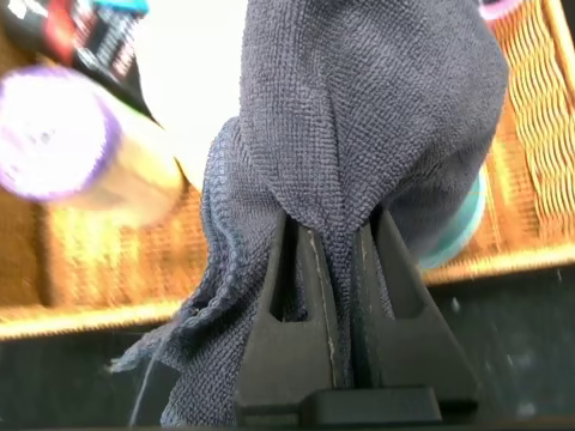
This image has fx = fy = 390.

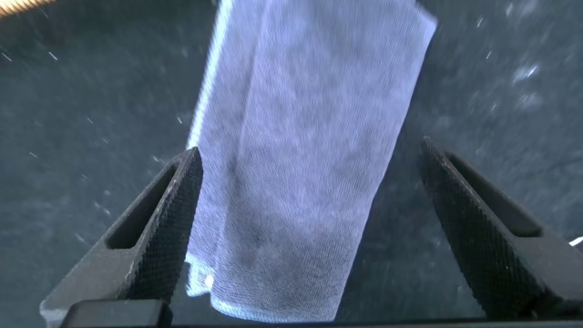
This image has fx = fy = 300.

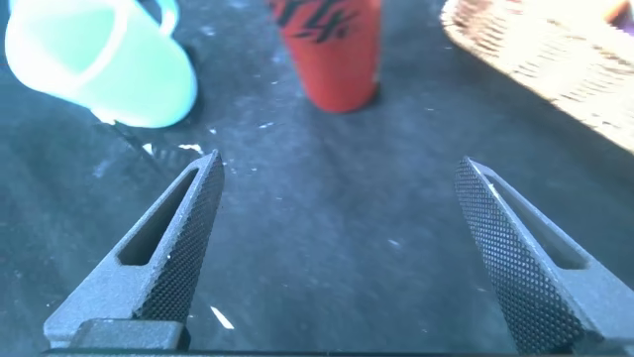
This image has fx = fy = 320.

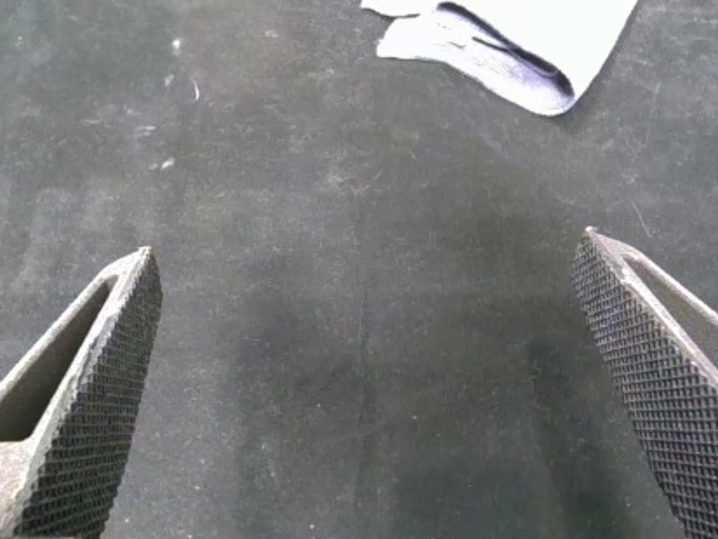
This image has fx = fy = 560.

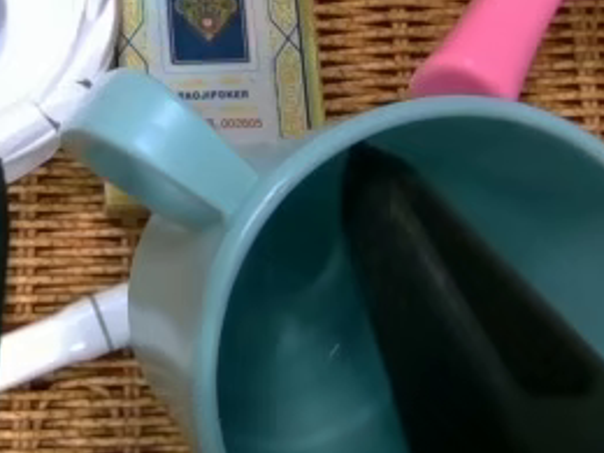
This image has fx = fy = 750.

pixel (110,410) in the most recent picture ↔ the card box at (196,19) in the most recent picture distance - 0.11 m
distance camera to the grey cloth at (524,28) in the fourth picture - 0.25 m
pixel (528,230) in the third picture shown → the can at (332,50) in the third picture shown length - 0.12 m
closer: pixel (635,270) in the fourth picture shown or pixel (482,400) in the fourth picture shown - Pixel (635,270) in the fourth picture shown
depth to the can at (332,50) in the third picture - 0.16 m
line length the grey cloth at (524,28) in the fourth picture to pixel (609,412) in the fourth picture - 0.16 m
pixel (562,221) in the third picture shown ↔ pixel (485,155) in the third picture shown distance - 0.06 m
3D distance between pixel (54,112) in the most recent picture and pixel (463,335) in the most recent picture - 0.13 m
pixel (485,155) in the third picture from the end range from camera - 0.22 m
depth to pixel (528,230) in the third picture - 0.09 m
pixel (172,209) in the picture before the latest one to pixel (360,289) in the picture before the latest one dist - 0.08 m
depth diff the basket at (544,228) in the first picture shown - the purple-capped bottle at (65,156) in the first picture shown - 0.11 m
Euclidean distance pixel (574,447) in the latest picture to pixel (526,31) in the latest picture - 0.12 m
